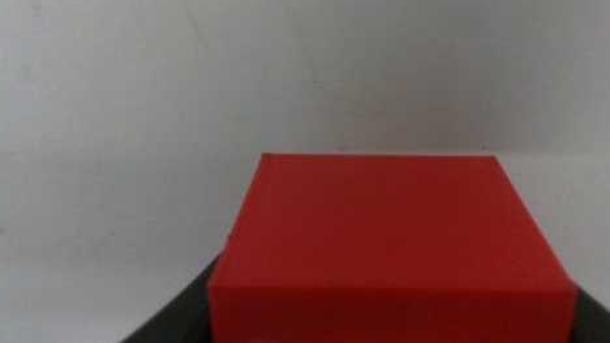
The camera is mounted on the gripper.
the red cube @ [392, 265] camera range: 91 mm.
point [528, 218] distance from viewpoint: 109 mm.
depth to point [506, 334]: 86 mm.
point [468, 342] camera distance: 87 mm.
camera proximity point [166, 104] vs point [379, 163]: Point [379, 163].
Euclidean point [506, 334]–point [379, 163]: 57 mm.
